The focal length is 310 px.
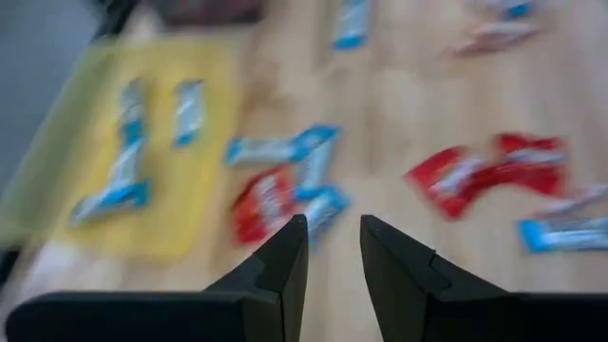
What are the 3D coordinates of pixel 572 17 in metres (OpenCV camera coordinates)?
(0.357, -0.210, 0.410)

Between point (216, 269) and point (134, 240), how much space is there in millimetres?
104

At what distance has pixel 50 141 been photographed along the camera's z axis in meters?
0.354

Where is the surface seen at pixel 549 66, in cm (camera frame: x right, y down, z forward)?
(30.6, -13.6, 38.3)

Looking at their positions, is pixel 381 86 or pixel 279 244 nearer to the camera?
pixel 279 244

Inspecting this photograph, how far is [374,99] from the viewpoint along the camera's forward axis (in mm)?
389

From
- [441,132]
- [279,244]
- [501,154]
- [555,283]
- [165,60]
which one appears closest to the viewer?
[279,244]

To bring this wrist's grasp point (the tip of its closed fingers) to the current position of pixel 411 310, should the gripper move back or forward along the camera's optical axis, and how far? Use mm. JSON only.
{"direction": "back", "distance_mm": 44}

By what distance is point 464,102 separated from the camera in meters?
0.375

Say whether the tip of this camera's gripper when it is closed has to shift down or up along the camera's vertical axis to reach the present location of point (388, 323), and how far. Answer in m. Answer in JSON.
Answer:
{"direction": "down", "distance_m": 0.020}

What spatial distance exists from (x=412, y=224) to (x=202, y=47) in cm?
31.4

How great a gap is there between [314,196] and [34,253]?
0.328 metres

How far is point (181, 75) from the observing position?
16.09 inches

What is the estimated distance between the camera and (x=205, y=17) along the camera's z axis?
45.3 centimetres

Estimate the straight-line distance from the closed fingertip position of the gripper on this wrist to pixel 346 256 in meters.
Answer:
0.217

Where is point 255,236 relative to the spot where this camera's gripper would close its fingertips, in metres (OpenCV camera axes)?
(-0.065, 0.047, 0.217)

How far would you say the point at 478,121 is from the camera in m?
0.362

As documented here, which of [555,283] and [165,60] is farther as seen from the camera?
[165,60]

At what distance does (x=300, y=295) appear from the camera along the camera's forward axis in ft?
0.276

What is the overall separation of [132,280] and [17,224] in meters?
0.136

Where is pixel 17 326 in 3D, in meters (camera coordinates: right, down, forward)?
(-0.034, 0.018, 0.036)

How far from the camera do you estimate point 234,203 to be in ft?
1.117

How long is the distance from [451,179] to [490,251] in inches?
3.14

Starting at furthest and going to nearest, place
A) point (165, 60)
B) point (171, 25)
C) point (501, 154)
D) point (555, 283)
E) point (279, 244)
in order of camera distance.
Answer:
point (171, 25) > point (165, 60) > point (501, 154) > point (555, 283) > point (279, 244)

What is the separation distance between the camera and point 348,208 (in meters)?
0.335

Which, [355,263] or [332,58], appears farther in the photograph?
[332,58]

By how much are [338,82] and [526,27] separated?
267 millimetres
